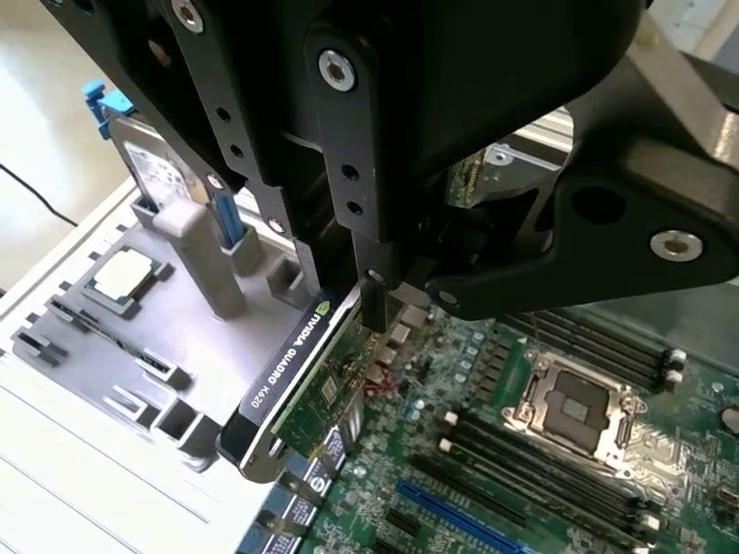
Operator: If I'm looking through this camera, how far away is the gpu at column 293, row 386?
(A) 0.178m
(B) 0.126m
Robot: (B)
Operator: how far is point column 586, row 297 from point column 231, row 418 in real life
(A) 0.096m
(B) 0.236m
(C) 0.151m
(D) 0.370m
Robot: (A)
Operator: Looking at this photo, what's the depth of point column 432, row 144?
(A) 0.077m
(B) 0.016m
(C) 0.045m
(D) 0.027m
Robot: (A)
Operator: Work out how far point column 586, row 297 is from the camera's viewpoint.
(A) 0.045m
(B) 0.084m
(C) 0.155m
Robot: (B)
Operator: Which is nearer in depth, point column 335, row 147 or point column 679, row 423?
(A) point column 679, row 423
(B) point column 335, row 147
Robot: (B)
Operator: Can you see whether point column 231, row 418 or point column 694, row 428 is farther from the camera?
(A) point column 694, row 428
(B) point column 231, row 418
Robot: (A)
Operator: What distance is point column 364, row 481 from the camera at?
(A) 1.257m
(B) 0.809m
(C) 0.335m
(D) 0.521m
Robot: (C)
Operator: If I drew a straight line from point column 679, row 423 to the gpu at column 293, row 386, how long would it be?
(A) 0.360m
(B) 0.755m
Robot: (A)
